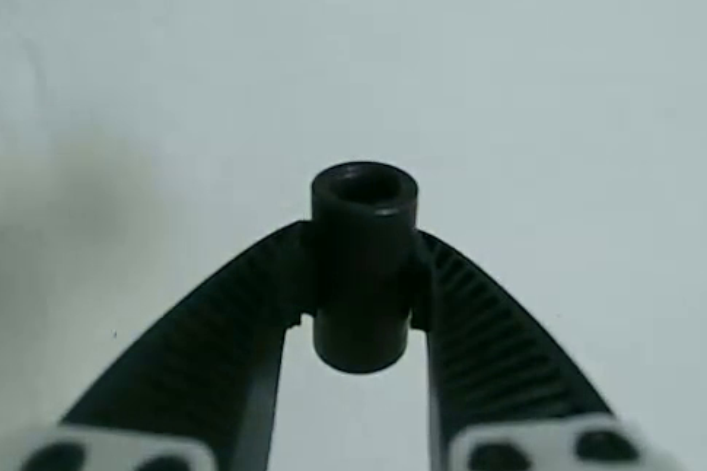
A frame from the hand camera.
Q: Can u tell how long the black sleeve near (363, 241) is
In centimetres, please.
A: Somewhere around 4.3 cm.
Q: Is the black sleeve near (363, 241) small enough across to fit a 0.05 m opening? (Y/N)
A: Y
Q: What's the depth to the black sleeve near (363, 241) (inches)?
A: It's 4.7 in away.
